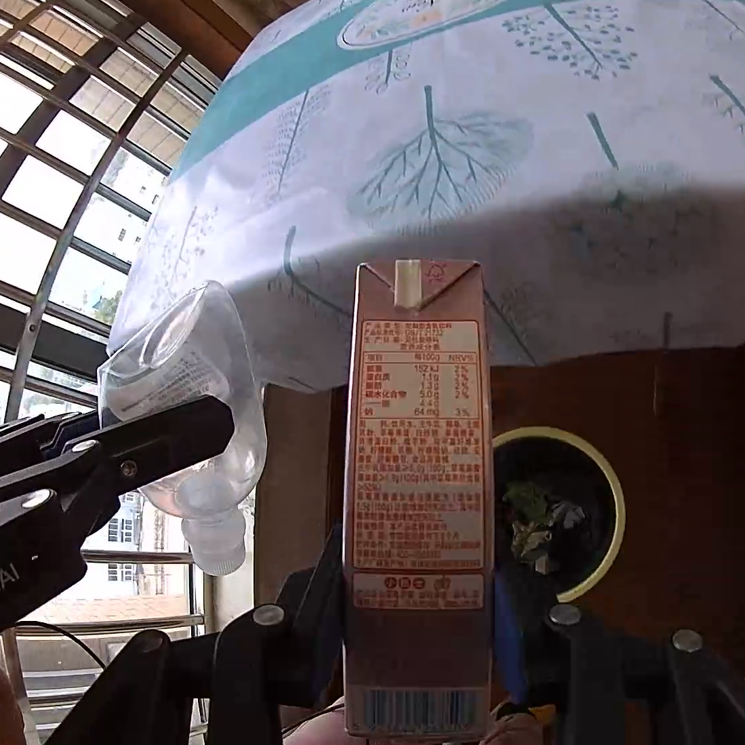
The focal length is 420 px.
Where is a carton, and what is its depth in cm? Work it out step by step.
Pixel: (417, 486)
Endpoints: (344, 501), (493, 501)
Size in the image = 493 - 344 = 149 px
Physical size ≈ 3.7 cm
Distance from the camera = focal length · physical size / size in the image = 420 · 3.7 / 149 = 10.4 cm
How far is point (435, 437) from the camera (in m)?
0.10
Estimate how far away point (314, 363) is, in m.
0.28
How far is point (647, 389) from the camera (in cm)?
66.9
